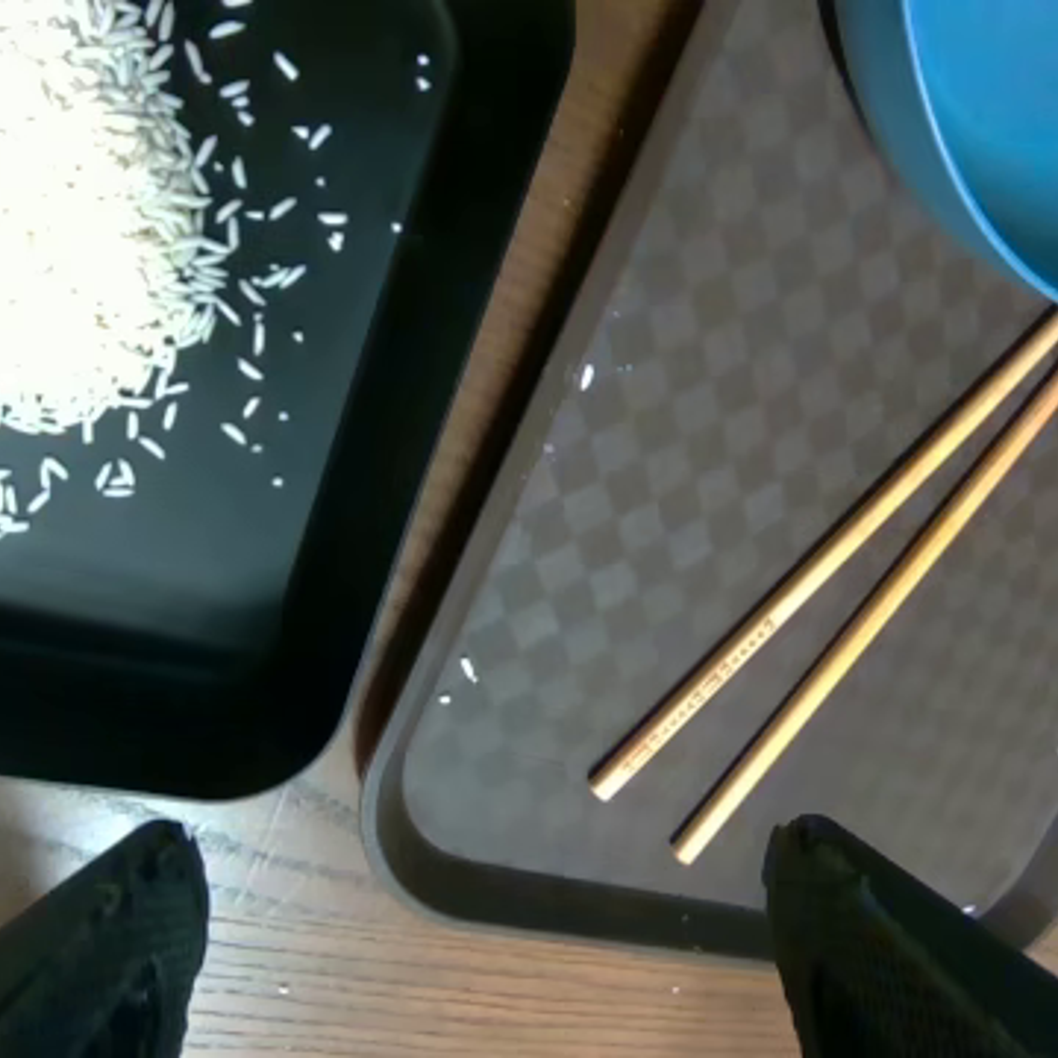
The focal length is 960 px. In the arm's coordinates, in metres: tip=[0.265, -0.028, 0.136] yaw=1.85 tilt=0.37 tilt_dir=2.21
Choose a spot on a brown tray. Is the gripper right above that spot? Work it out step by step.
Brown tray: at (786, 321)
Going straight down, the gripper lands at: (259, 484)
Error right in the image ≈ 0.142 m
Error up in the image ≈ 0.033 m
Image right, in the arm's axes = (cos(yaw), sin(yaw)) = (cos(1.85), sin(1.85)) = (-0.276, 0.961)
Image up, in the arm's axes = (-sin(yaw), cos(yaw)) = (-0.961, -0.276)
Move = error right × image right + error up × image up = 0.142 × (-0.276, 0.961) + 0.033 × (-0.961, -0.276) = (-0.071, 0.127) m
New position = tip + move = (0.265, -0.028) + (-0.071, 0.127) = (0.194, 0.099) m
Length of the move = √((-0.071)² + 0.127²) = 0.145 m
Lined up (within 0.02 m)? 0.145 ≥ 0.02, so no
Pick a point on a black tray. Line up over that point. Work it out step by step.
Black tray: at (133, 662)
Going straight down, the gripper lands at: (259, 484)
Error right in the image ≈ -0.033 m
Error up in the image ≈ -0.043 m
Image right, in the arm's axes = (cos(yaw), sin(yaw)) = (cos(1.85), sin(1.85)) = (-0.276, 0.961)
Image up, in the arm's axes = (-sin(yaw), cos(yaw)) = (-0.961, -0.276)
Move = error right × image right + error up × image up = -0.033 × (-0.276, 0.961) + (-0.043) × (-0.961, -0.276) = (0.050, -0.020) m
New position = tip + move = (0.265, -0.028) + (0.050, -0.020) = (0.315, -0.048) m
Length of the move = √(0.050² + (-0.020)²) = 0.054 m
Lined up to begin with (within 0.02 m)? 0.054 ≥ 0.02, so no
